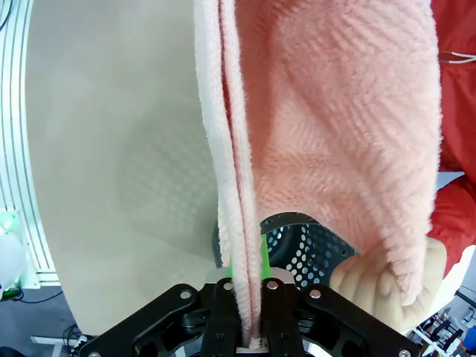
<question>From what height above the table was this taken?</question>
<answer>50.7cm</answer>
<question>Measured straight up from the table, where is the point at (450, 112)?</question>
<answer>31.1cm</answer>
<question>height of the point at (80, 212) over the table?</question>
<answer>0.0cm</answer>
